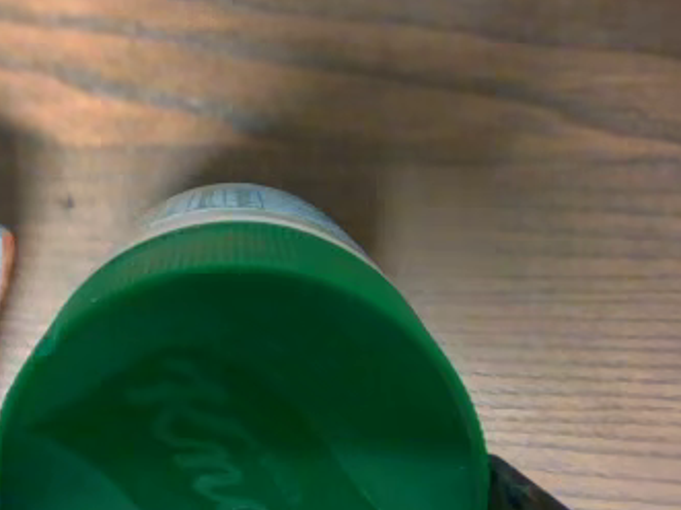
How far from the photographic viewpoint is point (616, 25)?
0.18 metres

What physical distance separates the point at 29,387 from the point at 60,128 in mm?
118

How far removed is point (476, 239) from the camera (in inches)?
7.20

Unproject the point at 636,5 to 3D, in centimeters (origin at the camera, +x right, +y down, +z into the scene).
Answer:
(7.3, -6.3, 18.4)

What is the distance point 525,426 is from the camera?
0.601ft

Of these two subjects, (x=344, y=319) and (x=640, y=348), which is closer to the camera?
(x=344, y=319)

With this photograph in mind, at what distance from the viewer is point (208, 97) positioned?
180 mm

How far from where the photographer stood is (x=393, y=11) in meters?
0.18

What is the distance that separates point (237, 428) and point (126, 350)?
0.02 metres

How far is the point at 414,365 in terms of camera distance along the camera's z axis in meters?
0.09

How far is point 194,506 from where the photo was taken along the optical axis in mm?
85

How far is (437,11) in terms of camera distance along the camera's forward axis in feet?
0.60

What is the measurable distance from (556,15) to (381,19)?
0.144 ft

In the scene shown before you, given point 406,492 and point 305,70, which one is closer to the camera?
point 406,492

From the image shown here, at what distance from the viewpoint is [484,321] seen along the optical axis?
0.600 feet

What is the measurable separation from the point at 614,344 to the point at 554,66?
7.3 cm

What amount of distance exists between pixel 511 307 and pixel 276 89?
3.32 inches

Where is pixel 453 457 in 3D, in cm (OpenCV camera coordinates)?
(1.4, 2.6, 8.8)

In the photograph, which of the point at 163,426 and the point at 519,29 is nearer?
the point at 163,426

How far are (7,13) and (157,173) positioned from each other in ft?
0.21

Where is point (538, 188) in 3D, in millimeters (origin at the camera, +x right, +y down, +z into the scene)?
(49, -17, 183)
